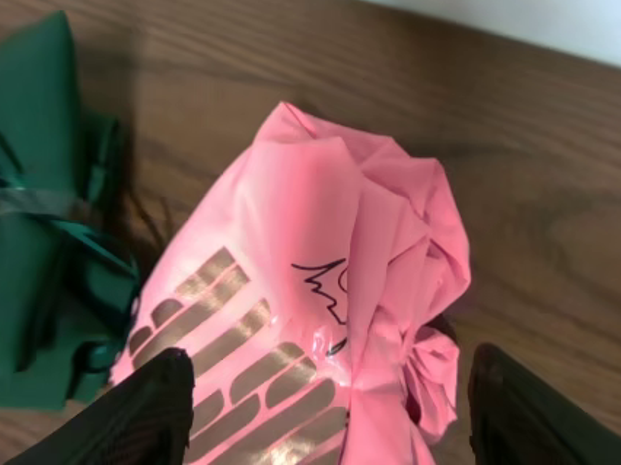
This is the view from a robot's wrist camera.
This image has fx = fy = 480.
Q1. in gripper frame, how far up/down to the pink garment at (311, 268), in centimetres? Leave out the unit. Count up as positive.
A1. -3.0

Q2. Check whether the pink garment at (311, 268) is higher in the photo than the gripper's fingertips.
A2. yes

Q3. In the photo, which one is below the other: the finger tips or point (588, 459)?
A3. point (588, 459)

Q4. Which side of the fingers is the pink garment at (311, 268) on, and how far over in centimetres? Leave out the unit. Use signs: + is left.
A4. +0.3

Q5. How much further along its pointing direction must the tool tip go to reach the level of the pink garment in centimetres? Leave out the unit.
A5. 8.1

